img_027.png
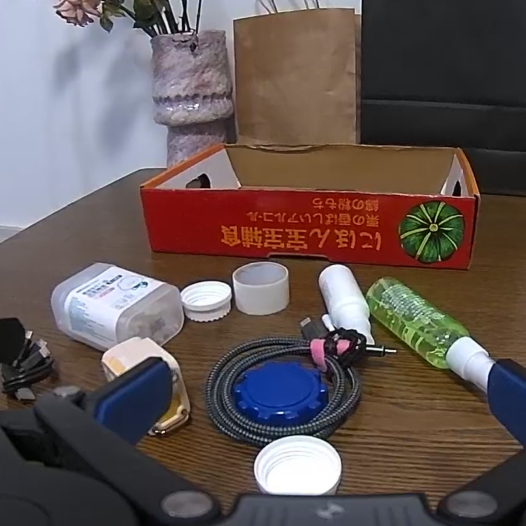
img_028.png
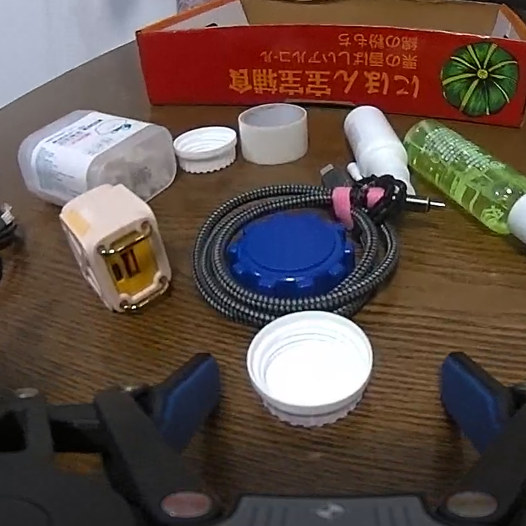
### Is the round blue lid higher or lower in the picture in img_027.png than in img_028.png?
lower

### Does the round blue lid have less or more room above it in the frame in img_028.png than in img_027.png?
less

